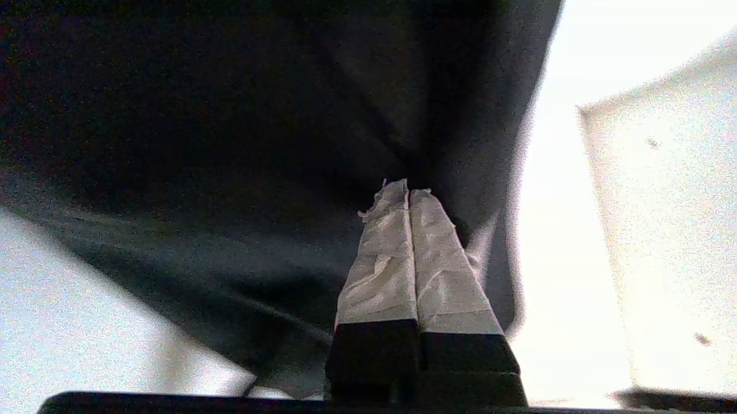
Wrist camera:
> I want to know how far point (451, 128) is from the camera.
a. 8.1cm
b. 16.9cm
b
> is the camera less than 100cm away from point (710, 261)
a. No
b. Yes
b
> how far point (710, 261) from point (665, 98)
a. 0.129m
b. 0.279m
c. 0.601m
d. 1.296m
b
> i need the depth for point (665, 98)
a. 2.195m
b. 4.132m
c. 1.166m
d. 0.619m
d
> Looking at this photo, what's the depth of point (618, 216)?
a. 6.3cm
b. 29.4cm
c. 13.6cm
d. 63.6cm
d
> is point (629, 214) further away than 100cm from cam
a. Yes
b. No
b
